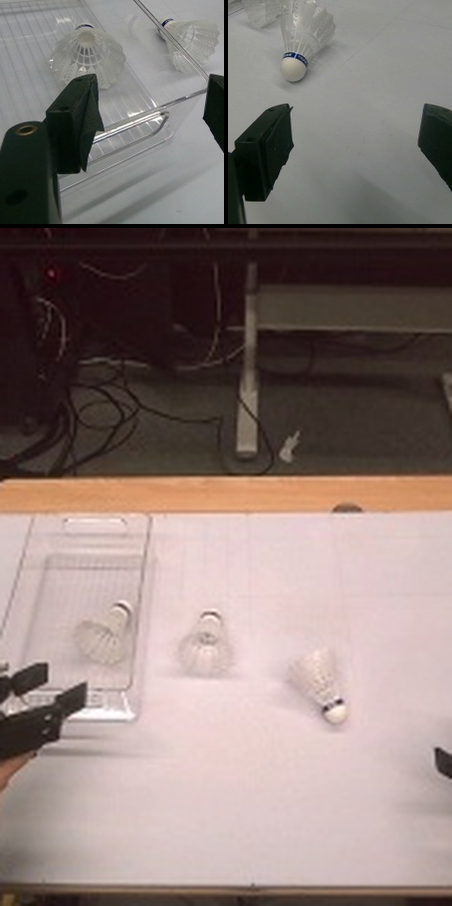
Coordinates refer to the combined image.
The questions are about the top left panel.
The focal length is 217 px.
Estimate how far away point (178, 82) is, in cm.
25.3
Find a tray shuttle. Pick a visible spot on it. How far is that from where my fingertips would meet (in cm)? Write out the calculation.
Where the fingertips would meet: pixel (151, 95), depth: about 10.8 cm
Tray shuttle: pixel (87, 55), depth: about 23.5 cm
Ahead = object depth - fingertip depth = 23.5 - 10.8 = 12.7 cm
Right of the fingertips: about -6.4 cm
Down from the fingertips: about -4.9 cm
Total distance = sqrt(ahead^2 + right^2 + down^2) = sqrt(12.7^2 + (-6.4)^2 + (-4.9)^2) = 15.0 cm
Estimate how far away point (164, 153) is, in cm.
19.6
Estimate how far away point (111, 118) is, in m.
0.205
